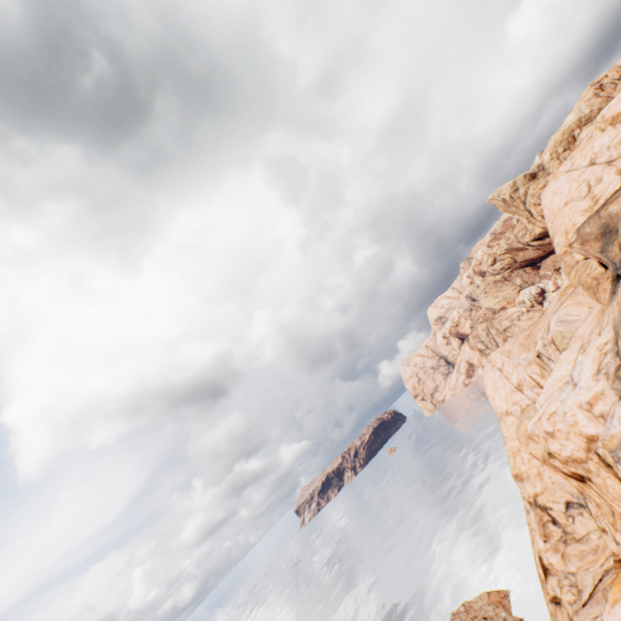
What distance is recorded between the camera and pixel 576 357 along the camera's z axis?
2017 cm

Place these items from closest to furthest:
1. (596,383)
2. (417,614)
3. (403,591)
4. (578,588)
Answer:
(596,383), (578,588), (417,614), (403,591)

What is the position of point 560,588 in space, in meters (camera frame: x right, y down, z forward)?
(23.40, 26.03, 29.08)

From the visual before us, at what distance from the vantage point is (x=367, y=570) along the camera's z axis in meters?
71.4

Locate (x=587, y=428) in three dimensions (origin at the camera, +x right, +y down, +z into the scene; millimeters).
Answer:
(10609, 4515, 11891)

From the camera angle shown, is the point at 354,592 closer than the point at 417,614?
No

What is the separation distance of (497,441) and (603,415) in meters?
72.1

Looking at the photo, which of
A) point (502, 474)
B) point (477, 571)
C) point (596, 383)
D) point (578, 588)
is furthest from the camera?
point (502, 474)

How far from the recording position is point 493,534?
1822 inches

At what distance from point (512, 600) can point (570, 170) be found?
46.1 metres

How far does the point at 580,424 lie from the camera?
12.1m

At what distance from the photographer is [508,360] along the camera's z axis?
34438 millimetres

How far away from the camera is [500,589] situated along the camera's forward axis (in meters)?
36.6

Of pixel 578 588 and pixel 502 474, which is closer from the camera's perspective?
pixel 578 588

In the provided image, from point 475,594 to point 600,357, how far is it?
45742 millimetres

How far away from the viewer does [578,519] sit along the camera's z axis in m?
30.5

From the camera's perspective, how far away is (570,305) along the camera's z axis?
23.1 meters

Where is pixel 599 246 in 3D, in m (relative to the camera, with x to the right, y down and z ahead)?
(18.01, -3.97, 19.38)

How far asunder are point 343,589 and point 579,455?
85.4 m

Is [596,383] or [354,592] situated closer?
[596,383]

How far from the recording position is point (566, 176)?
97.8 feet

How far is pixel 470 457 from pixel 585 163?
6987 cm

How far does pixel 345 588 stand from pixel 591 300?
8401cm
